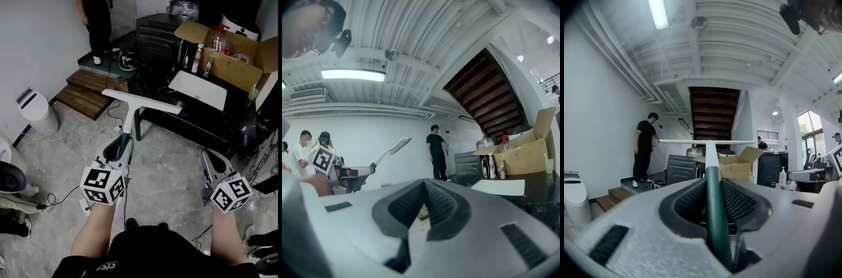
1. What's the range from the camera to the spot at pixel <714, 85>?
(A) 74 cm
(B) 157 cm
(B)
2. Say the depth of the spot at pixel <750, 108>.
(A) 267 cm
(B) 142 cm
(B)
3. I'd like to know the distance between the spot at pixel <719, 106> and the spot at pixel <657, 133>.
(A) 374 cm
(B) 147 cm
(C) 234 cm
(C)
